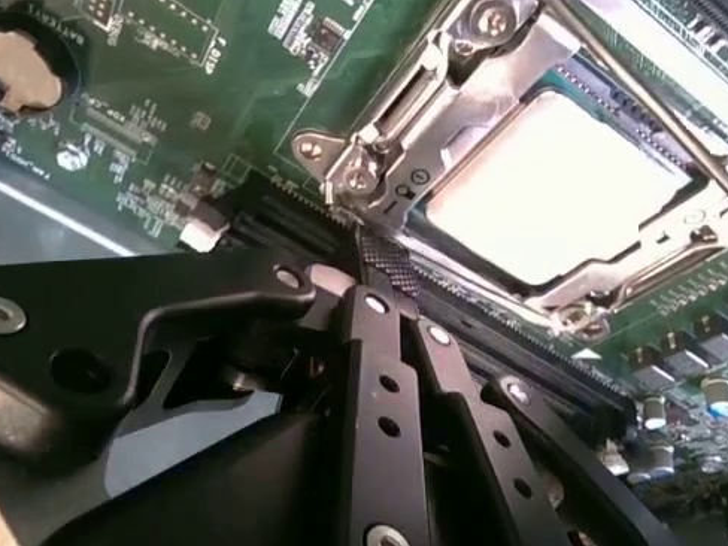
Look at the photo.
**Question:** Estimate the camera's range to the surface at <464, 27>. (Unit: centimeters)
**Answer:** About 10.8cm.

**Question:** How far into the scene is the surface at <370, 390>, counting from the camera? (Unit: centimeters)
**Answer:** It's about 8.7cm away.

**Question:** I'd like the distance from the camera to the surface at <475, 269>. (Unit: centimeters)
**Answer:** Around 15.5cm.

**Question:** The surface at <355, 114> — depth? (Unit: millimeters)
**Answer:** 132mm, roughly.

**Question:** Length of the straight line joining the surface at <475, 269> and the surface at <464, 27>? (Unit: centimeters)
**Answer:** My estimate is 6.5cm.

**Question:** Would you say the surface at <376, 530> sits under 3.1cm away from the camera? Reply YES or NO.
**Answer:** NO

